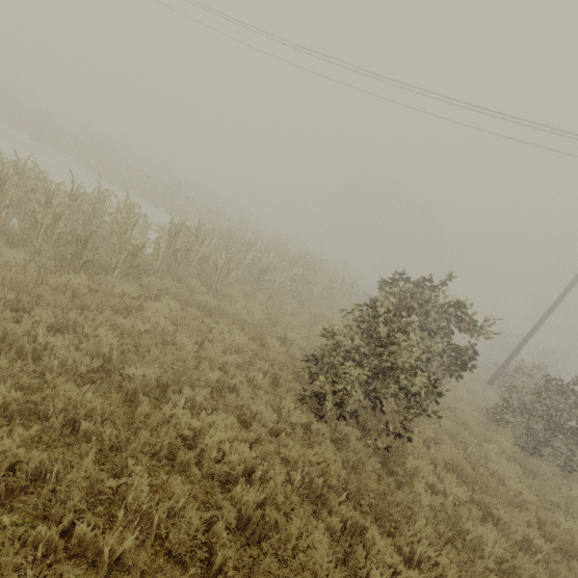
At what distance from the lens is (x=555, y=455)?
10.7 meters

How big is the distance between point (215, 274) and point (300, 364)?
4.60 metres

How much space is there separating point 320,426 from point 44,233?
6876 millimetres

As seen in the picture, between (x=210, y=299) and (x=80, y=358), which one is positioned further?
(x=210, y=299)

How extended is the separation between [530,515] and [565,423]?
5.02 meters

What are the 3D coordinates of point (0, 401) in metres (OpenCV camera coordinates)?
(-3.08, 1.21, 3.34)

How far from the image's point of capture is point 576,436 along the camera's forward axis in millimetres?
10180

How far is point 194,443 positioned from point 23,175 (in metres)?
7.71

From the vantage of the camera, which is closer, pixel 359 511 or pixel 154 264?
pixel 359 511

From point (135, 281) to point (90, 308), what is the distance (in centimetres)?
266

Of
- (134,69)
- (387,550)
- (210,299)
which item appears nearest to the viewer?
(387,550)

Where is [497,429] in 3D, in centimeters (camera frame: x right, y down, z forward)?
(671, 460, 1093)

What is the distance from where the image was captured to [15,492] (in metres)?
2.86

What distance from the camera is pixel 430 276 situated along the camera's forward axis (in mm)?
8396

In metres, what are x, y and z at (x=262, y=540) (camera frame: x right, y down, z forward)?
(-0.32, 2.97, 3.78)

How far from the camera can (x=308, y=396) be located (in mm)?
6497

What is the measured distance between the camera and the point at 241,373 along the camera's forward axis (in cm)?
656

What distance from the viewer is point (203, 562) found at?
10.7ft

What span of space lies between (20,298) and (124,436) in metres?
3.48

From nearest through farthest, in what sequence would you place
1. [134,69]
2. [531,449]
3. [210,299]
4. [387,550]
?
1. [387,550]
2. [210,299]
3. [531,449]
4. [134,69]

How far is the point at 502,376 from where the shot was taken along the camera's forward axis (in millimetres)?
17736
